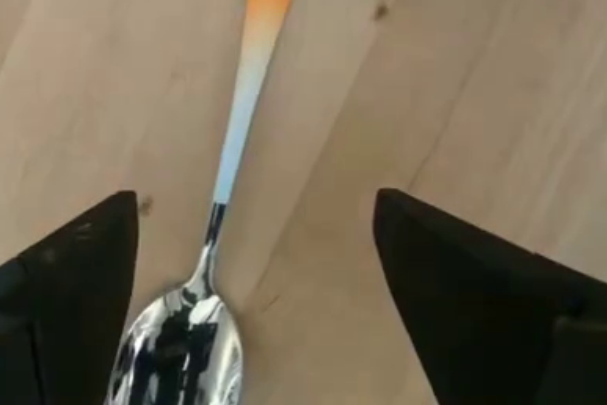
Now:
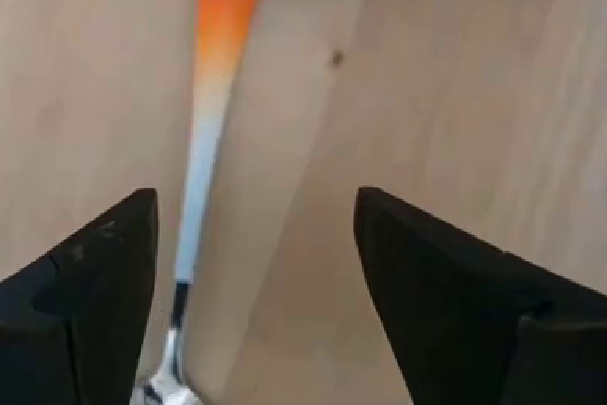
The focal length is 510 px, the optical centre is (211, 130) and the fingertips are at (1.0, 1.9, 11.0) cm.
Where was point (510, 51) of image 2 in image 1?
[549, 19]
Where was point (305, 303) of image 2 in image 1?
[328, 235]
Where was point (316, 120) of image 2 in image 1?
[357, 69]
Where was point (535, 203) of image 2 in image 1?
[552, 165]
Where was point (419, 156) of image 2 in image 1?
[447, 114]
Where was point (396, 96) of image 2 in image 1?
[436, 53]
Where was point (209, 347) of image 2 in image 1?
[238, 260]
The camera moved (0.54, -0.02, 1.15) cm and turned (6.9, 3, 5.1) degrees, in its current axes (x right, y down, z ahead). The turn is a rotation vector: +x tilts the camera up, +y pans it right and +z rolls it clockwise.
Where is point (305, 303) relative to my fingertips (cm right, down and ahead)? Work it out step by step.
Match in image 1: (328, 235)
Lens distortion: small
Corrected for the turn = (328, 235) rotated by (-6.9, -3, -5.1) degrees = (315, 289)
Disparity in y = 289 − 303 = -14 px
Pixels from centre = 289 − 130 = 159 px
Depth = (focal length × move down − pixels from centre × move ahead) ÷ disparity = (510 × (-0.02) − 159 × 1.15) ÷ (-14) = (-10.2 − 182.85) ÷ (-14) = -193.05 ÷ (-14) = 13.8 cm
Right of the camera = (x − centre x) × depth ÷ focal length = (305 − 211) × 13.8 ÷ 510 = 2.5 cm
Down from the camera = (y − centre y) × depth ÷ focal length = (303 − 130) × 13.8 ÷ 510 = 4.7 cm
Offset = (right, down, depth) − fingertips = (2.5, 4.7, 13.8) − (1.0, 1.9, 11.0) = (1.5, 2.8, 2.8) cm
If I closed now, would that point be between the fingertips? no
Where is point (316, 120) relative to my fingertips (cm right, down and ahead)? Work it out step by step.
Match in image 1: (357, 69)
Lens distortion: small
Corrected for the turn = (357, 69) rotated by (-6.9, -3, -5.1) degrees = (324, 120)
Disparity in x = 324 − 316 = 8 px, too small to triangulate
Estimated depth ≈ 13.8 cm
Right of the camera = (x − centre x) × depth ÷ focal length = (316 − 211) × 13.8 ÷ 510 = 2.8 cm
Down from the camera = (y − centre y) × depth ÷ focal length = (120 − 130) × 13.8 ÷ 510 = -0.3 cm
Offset = (right, down, depth) − fingertips = (2.8, -0.3, 13.8) − (1.0, 1.9, 11.0) = (1.8, -2.2, 2.8) cm
If I closed now, would that point be between the fingertips? no
